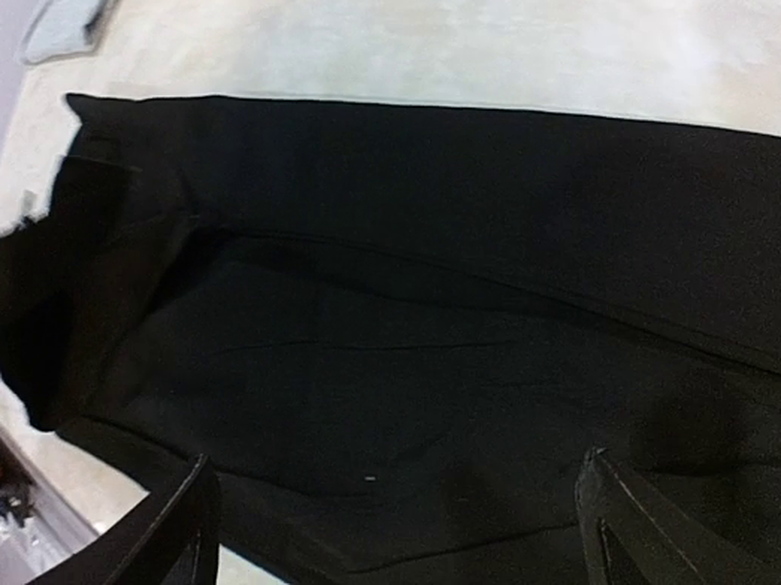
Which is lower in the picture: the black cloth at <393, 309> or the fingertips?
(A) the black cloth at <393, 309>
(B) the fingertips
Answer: B
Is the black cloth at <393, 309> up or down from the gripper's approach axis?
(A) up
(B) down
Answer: B
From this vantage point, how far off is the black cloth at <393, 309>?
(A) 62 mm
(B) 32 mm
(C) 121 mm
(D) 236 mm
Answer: D
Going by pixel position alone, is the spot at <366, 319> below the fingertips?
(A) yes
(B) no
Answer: B
